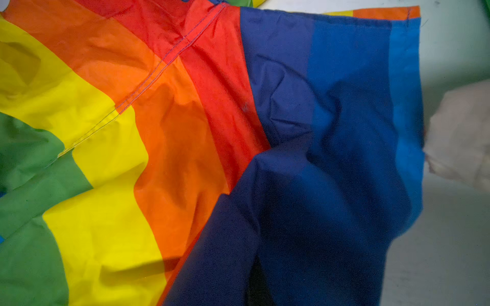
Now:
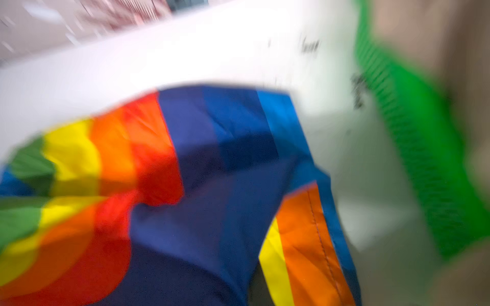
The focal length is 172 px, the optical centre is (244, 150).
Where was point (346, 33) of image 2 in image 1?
out of view
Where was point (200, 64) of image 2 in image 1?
out of view
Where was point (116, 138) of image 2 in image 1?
out of view
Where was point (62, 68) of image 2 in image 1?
out of view
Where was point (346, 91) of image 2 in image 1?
out of view
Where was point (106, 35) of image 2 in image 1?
out of view
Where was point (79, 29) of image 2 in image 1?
out of view
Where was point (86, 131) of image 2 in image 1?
out of view
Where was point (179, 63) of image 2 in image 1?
out of view
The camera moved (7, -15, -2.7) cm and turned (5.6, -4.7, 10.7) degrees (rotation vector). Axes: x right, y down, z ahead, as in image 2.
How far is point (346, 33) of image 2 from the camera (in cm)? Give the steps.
Match in image 1: out of view, so can't triangulate
Depth ≈ 25.0 cm
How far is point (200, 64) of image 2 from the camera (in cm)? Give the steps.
Match in image 1: out of view, so can't triangulate
Depth ≈ 30.0 cm
